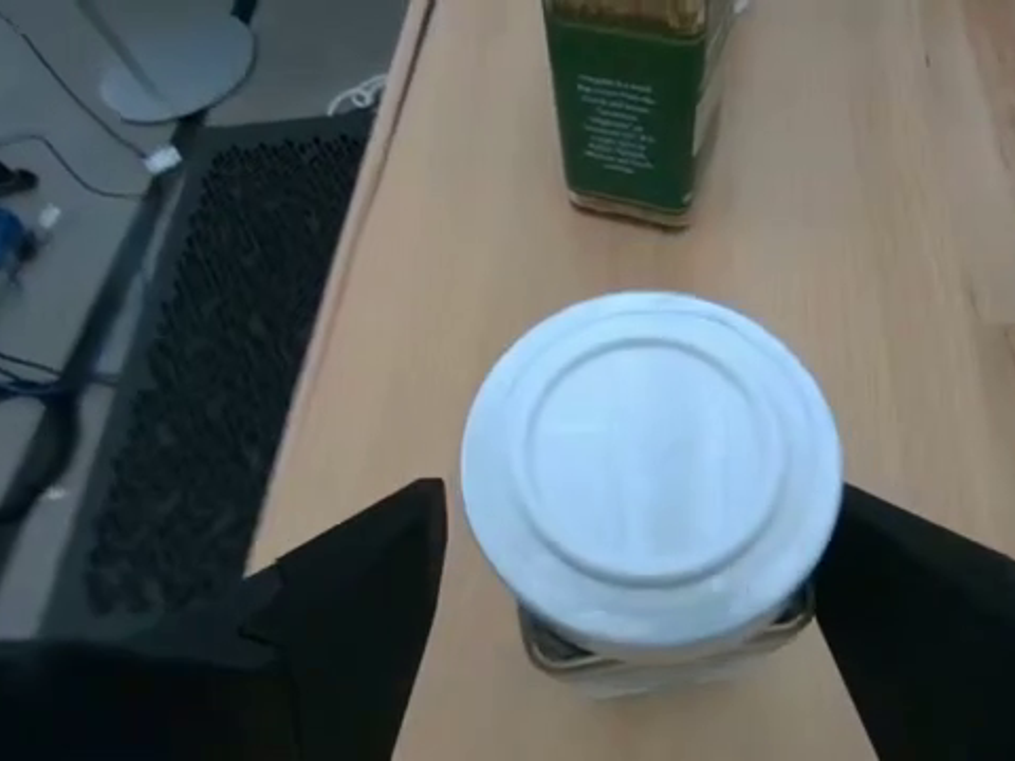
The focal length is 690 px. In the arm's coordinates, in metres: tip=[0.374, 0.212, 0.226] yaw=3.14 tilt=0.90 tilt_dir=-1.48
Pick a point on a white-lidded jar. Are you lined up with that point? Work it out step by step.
White-lidded jar: at (650, 466)
Spot straight below the gripper: (629, 507)
Error right in the picture ≈ 0.004 m
Error up in the picture ≈ -0.006 m (measured in the arm's xy plane; from this camera angle, the point appears above the landing spot)
Picture right, in the arm's axes = (cos(yaw), sin(yaw)) = (cos(3.14), sin(3.14)) = (-1.000, 0.002)
Picture up, in the arm's axes = (-sin(yaw), cos(yaw)) = (-0.002, -1.000)
Move = error right × picture right + error up × picture up = 0.004 × (-1.000, 0.002) + (-0.006) × (-0.002, -1.000) = (-0.004, 0.006) m
Goal = tip + move = (0.374, 0.212) + (-0.004, 0.006) = (0.370, 0.218) m
Distance to move = √((-0.004)² + 0.006²) = 0.007 m
Lined up (within 0.02 m)? 0.007 < 0.02, so yes
